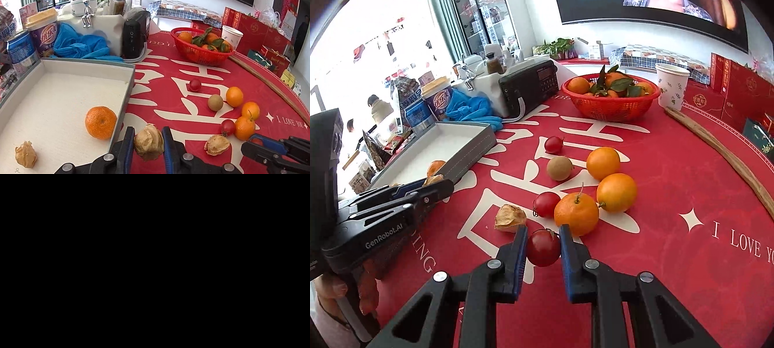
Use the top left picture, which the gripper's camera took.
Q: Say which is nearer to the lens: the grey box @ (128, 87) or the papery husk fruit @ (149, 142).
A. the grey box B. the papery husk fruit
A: B
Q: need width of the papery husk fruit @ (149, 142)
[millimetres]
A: 26 millimetres
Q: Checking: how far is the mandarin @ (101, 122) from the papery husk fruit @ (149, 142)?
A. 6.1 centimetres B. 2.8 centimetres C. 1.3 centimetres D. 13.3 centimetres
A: A
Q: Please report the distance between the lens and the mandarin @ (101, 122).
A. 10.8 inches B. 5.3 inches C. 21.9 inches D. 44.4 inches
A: B
